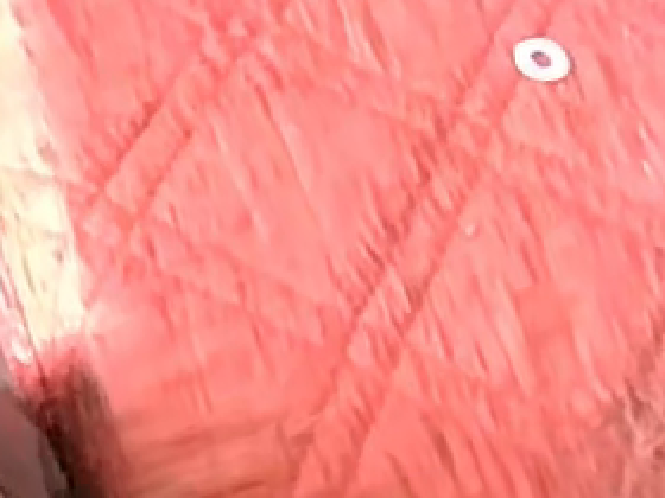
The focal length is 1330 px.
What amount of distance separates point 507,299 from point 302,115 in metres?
0.103

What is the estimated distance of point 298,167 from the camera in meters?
0.492

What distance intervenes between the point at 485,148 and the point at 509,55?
0.161 ft

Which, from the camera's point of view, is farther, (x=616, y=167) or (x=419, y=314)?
(x=616, y=167)

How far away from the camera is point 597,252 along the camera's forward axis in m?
0.503

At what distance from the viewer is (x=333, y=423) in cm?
44.2

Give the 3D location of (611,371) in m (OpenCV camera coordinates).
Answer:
(0.099, 0.044, 0.477)

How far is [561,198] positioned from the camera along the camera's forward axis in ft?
1.677

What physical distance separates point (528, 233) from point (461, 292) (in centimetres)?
3.9

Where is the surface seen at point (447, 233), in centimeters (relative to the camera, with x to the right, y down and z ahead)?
(4.2, -0.5, 49.0)

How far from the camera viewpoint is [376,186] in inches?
19.41

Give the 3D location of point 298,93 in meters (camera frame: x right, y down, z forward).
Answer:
(-0.013, -0.059, 0.506)

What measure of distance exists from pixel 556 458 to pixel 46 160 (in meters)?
0.207

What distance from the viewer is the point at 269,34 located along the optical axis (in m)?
0.521

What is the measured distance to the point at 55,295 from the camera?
18.15 inches

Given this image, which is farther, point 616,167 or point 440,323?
point 616,167

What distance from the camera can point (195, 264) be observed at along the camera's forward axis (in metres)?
0.463

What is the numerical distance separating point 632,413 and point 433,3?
18.8cm

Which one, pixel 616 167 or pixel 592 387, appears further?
pixel 616 167

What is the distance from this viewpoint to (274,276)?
0.468m

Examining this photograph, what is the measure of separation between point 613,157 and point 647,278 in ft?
0.175
